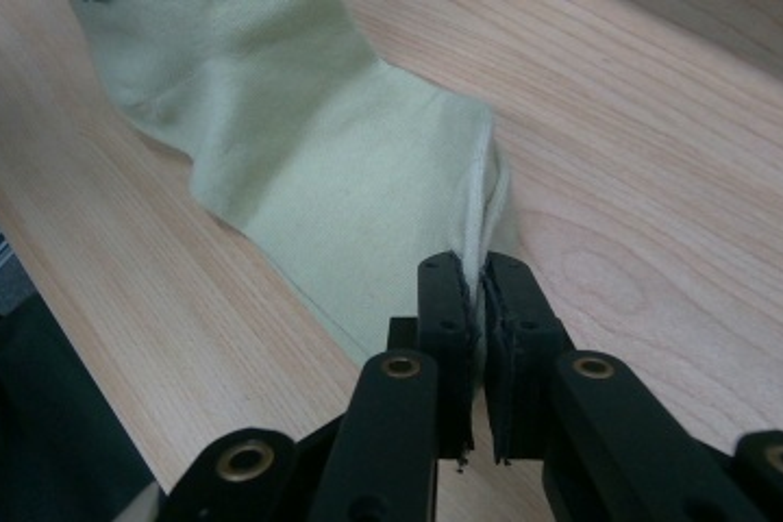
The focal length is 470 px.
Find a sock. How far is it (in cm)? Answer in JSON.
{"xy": [329, 140], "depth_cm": 16.6}
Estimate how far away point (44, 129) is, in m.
0.21
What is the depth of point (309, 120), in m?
0.17
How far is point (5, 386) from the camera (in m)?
0.26
